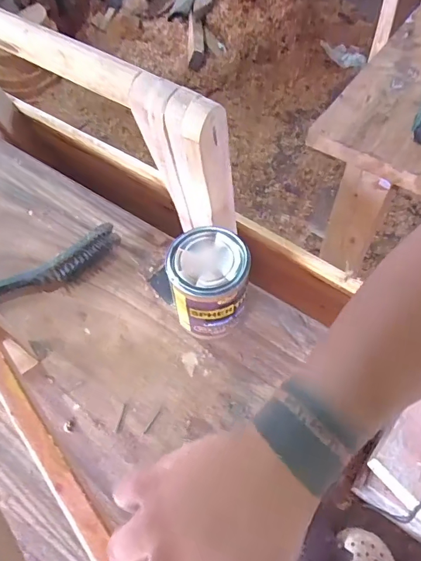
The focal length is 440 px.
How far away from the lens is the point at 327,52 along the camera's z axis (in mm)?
2441

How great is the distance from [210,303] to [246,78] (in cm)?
197.9

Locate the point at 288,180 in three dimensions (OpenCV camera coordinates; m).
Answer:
(0.326, -0.417, 1.819)

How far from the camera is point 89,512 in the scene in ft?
1.22

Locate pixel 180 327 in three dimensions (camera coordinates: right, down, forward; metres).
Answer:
(-0.043, 0.068, 0.627)

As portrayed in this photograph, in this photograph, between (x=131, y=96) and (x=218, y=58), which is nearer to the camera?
(x=131, y=96)

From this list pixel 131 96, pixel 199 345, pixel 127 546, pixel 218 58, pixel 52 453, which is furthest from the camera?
pixel 218 58

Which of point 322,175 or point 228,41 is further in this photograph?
point 228,41

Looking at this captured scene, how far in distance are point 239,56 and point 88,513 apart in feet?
7.70

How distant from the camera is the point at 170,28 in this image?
2.38 metres

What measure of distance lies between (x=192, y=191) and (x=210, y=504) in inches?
16.00

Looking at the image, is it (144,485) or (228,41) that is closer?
(144,485)

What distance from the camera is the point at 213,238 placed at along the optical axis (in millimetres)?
554

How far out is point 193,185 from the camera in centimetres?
55.8

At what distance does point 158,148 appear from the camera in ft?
1.77

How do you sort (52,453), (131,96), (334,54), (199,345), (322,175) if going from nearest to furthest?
(52,453) < (131,96) < (199,345) < (322,175) < (334,54)

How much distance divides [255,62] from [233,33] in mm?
188

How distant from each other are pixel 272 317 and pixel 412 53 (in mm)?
751

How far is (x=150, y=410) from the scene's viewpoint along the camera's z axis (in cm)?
56.9

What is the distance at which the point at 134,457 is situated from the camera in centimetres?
54.1

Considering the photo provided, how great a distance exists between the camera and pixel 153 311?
2.138 ft

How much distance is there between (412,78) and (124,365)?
2.786 ft

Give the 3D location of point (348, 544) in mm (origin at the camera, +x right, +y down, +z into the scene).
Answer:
(332, 638, 1049)
